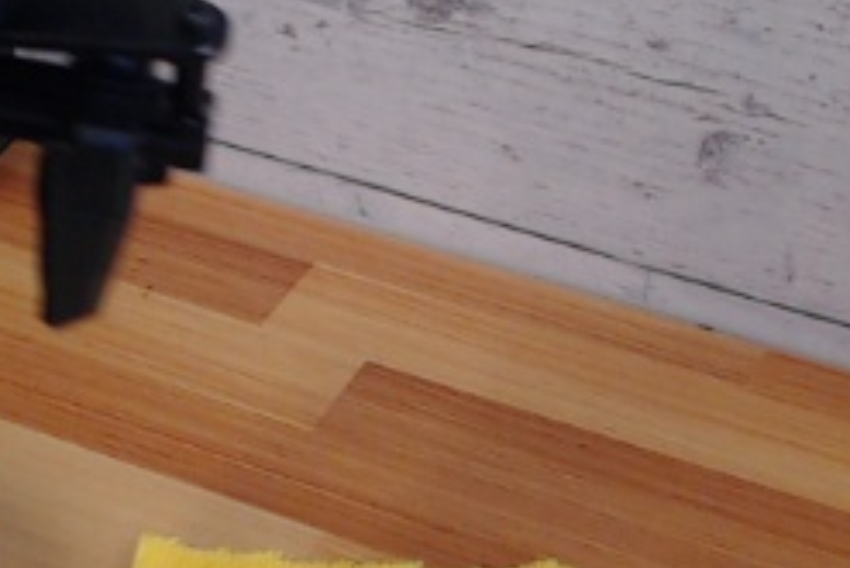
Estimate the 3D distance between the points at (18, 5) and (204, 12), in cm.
3.0
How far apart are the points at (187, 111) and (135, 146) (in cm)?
1.2
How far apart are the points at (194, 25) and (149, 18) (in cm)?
0.7
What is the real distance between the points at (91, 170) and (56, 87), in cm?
1.7
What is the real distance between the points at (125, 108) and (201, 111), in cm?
1.4
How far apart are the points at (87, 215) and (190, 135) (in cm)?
2.2
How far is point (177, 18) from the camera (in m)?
0.341
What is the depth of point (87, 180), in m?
0.351
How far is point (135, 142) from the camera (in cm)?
34.5
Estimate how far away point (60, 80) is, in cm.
35.4
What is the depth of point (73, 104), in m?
0.351
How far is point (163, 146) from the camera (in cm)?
35.6
